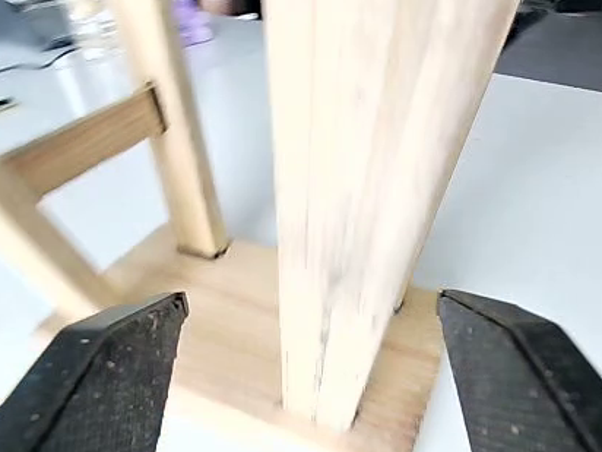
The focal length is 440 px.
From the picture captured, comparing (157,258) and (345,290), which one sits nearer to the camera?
(345,290)

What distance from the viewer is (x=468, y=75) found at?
81mm

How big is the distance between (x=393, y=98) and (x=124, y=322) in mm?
63

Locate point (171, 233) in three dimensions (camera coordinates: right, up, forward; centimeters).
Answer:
(-10.2, -0.6, 35.2)

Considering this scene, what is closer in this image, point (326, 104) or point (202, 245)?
point (326, 104)

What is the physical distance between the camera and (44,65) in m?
0.792

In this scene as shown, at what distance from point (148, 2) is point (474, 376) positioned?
0.220 m

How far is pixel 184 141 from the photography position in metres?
0.269

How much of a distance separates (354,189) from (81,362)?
0.065 metres

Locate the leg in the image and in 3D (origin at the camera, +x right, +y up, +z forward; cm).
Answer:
(389,113), at (1.7, 2.1, 8.8)

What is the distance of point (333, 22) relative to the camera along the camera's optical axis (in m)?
0.082

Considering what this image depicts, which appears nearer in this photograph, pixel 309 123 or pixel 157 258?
pixel 309 123

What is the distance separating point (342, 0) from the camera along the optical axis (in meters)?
0.079

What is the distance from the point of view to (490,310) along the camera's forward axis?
0.265 feet

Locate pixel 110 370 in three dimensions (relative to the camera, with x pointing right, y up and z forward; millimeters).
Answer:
(-30, -22, 67)

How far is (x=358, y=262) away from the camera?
115 millimetres

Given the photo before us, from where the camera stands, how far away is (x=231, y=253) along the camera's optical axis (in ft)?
1.081
